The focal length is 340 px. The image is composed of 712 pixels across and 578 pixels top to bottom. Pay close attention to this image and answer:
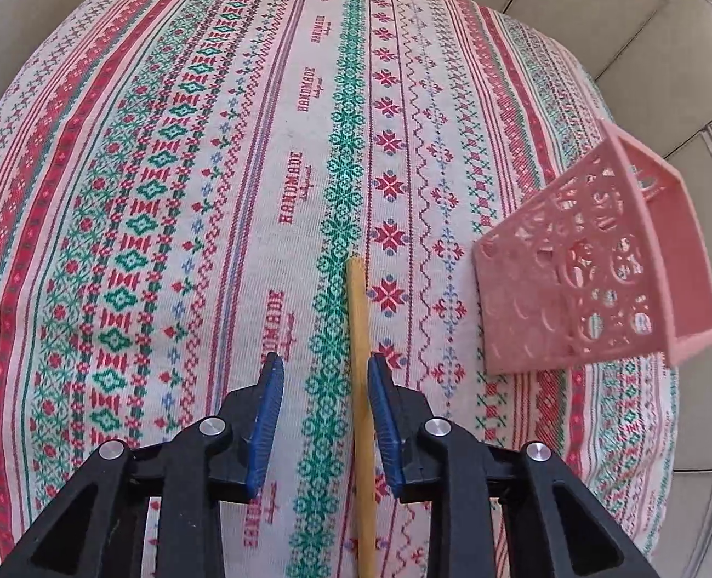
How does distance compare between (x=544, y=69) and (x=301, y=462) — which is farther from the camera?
(x=544, y=69)

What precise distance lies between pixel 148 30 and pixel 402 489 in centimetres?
29.4

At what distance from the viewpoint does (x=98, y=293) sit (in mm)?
115

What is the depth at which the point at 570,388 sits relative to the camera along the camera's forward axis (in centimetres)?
16.3

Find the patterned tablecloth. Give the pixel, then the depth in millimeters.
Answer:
(218, 142), 148 millimeters

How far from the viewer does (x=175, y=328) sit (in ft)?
0.401

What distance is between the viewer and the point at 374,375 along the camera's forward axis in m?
0.112

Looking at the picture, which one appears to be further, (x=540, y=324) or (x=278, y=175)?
(x=278, y=175)

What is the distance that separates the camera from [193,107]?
150 mm

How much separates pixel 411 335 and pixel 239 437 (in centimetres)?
9.2

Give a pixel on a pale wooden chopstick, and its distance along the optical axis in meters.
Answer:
[359, 339], 0.140 meters

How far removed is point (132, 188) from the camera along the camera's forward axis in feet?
0.429

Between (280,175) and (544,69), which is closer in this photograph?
(280,175)

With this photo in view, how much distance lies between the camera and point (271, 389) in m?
0.101

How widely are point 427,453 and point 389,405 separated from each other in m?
0.020

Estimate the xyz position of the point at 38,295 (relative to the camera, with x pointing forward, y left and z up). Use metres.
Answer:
(0.104, 0.147, -0.004)

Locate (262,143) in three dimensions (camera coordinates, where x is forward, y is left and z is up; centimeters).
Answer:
(15.4, 4.6, 7.3)

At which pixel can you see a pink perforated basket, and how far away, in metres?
[597,274], 0.088 metres

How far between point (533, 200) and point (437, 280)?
60mm

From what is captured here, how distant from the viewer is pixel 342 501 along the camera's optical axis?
0.396 feet
